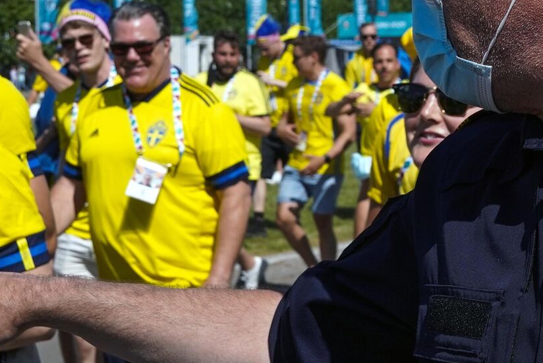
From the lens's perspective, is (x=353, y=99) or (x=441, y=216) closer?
(x=441, y=216)

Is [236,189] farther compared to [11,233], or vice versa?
[236,189]

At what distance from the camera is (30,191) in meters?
4.11

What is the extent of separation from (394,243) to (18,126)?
4.26 meters

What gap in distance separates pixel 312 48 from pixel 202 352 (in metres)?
10.5

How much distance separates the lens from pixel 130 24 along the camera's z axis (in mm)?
6239

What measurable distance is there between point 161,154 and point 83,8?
88.7 inches

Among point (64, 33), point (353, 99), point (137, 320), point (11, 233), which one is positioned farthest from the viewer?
point (353, 99)

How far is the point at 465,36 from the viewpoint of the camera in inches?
70.9

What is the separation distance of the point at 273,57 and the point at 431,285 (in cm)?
1377

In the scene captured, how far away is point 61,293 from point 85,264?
17.7 ft

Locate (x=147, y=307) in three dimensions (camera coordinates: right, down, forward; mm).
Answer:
(-225, 231, 2217)

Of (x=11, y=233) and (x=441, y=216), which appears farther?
(x=11, y=233)

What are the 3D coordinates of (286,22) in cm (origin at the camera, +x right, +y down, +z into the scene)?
(98, -1005, 7484)

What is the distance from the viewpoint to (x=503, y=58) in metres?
1.73

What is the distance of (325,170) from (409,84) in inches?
280

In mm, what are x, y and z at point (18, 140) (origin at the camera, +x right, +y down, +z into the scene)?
(-1257, -204, 6042)

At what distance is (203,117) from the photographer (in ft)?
19.8

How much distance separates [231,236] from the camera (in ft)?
19.4

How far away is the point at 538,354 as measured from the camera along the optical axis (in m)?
1.61

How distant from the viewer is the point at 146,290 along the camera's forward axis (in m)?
2.25

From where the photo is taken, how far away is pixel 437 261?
1.84m

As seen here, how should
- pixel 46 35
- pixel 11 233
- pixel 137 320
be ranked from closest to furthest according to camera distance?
pixel 137 320, pixel 11 233, pixel 46 35
